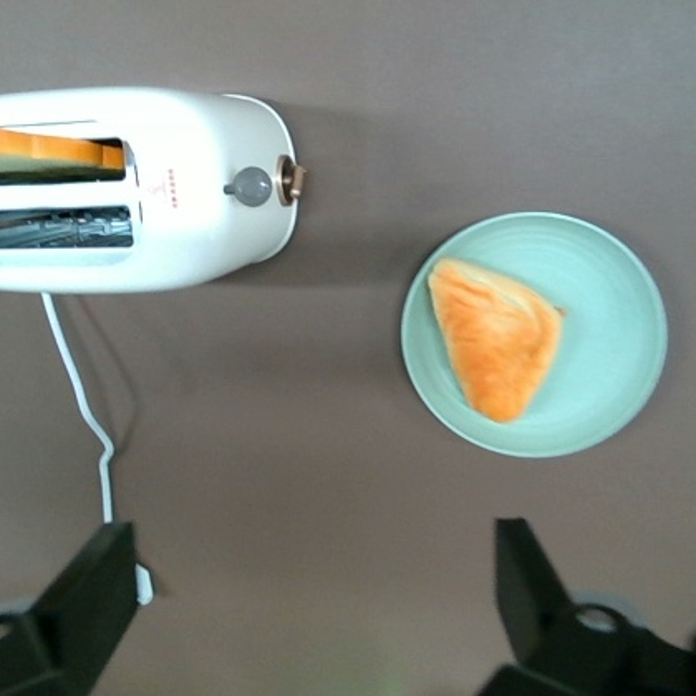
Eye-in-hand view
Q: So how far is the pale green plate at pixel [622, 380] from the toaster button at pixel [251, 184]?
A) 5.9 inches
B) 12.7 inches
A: B
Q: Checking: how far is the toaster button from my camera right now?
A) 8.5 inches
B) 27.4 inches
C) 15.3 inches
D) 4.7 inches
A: C
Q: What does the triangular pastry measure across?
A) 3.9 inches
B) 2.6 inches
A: A
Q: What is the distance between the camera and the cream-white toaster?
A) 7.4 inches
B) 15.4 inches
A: B
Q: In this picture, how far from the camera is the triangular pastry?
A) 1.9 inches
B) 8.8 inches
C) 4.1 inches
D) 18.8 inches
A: D
